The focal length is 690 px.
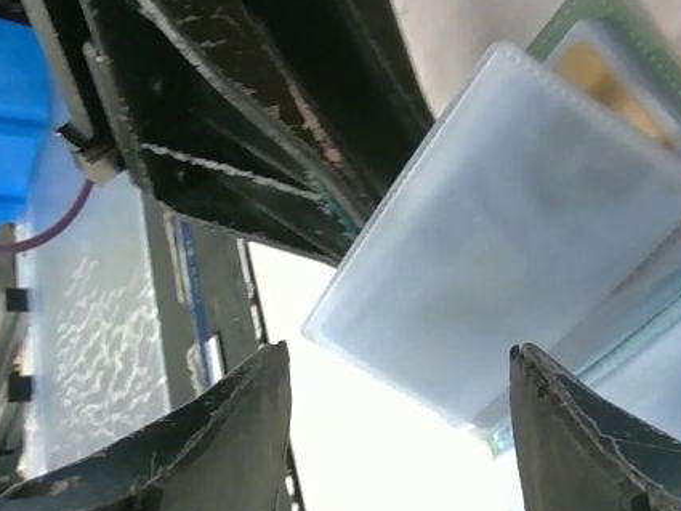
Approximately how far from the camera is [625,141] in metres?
0.13

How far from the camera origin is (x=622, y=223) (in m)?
0.14

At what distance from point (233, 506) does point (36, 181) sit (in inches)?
31.57

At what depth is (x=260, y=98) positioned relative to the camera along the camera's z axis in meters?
0.15

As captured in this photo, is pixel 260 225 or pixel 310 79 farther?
pixel 260 225

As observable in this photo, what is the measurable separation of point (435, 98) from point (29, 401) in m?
0.68

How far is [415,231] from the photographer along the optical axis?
146mm

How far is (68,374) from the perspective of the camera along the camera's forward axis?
626 mm

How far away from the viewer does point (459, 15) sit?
0.22 meters

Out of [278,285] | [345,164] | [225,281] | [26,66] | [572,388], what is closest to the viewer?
[572,388]

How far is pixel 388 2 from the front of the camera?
0.540 feet

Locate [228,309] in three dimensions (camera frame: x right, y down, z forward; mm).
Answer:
(-55, 28, 356)

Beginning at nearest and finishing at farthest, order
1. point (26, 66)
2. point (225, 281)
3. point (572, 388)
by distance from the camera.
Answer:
1. point (572, 388)
2. point (225, 281)
3. point (26, 66)

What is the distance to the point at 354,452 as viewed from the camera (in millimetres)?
254

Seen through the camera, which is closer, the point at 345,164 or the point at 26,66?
the point at 345,164

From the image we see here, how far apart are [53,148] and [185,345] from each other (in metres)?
0.45

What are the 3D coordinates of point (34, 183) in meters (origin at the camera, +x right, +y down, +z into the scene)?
(-0.344, -0.081, 0.822)

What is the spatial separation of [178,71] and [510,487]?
0.14 metres

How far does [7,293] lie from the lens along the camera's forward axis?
0.80 meters

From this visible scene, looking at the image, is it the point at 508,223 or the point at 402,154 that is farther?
the point at 402,154

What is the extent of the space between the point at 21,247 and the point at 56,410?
25.2 centimetres

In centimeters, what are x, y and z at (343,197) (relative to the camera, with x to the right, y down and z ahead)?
(0.1, -1.3, 15.8)

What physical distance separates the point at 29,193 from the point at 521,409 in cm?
82.3
